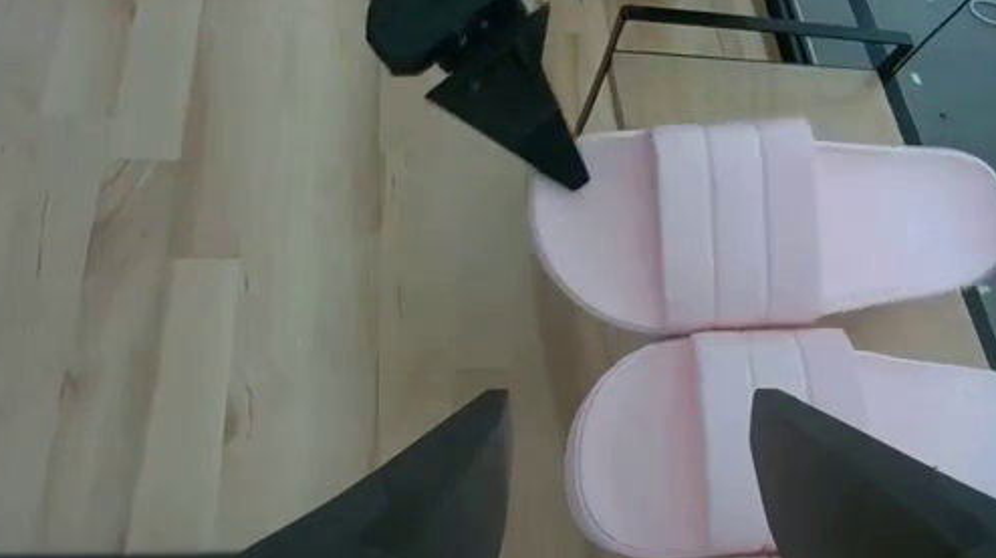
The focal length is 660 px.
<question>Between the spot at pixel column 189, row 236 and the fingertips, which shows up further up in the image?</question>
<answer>The spot at pixel column 189, row 236.</answer>
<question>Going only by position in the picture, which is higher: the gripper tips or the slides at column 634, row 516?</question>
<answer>The gripper tips.</answer>
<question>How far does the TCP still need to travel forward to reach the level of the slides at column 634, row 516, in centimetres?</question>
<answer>Around 12 cm.</answer>
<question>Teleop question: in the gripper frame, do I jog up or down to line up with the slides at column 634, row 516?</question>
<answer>Down.</answer>
